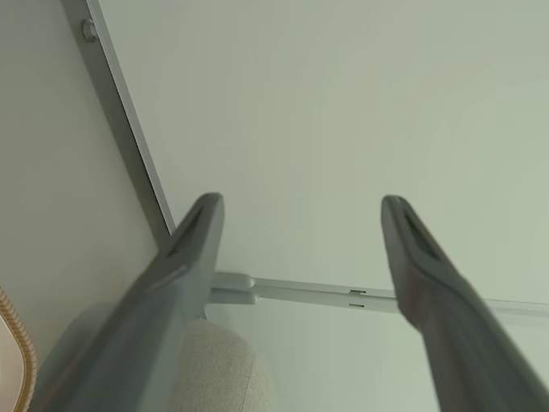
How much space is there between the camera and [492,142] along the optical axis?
1.913 ft

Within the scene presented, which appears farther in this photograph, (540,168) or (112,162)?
(112,162)

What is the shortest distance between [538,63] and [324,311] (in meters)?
0.70

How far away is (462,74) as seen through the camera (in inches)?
20.88

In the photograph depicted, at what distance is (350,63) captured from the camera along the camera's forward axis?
562 millimetres

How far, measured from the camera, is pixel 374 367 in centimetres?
110.3

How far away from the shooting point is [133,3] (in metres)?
0.57

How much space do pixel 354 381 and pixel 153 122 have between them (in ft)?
3.09

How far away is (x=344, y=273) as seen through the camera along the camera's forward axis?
874mm

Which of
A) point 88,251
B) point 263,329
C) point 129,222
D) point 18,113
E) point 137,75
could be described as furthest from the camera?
point 263,329

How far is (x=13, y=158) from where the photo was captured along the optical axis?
562 mm

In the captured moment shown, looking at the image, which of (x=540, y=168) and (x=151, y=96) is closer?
(x=540, y=168)

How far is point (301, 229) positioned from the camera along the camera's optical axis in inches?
31.97

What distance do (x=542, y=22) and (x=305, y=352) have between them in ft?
3.13

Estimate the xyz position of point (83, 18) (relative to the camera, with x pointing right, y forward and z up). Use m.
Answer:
(-0.331, 0.666, 0.326)

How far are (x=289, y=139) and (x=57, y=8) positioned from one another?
1.407 ft

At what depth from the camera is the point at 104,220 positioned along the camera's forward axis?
768 millimetres

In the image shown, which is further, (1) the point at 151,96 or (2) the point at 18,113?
(1) the point at 151,96

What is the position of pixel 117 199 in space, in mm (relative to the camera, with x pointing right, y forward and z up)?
(-316, 807, 15)

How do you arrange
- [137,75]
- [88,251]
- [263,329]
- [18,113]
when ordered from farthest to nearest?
[263,329] → [88,251] → [137,75] → [18,113]

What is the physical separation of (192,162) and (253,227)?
0.19 meters

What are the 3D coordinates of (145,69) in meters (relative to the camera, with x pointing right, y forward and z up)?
(-0.212, 0.641, 0.228)

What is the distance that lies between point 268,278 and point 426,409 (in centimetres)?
70.3
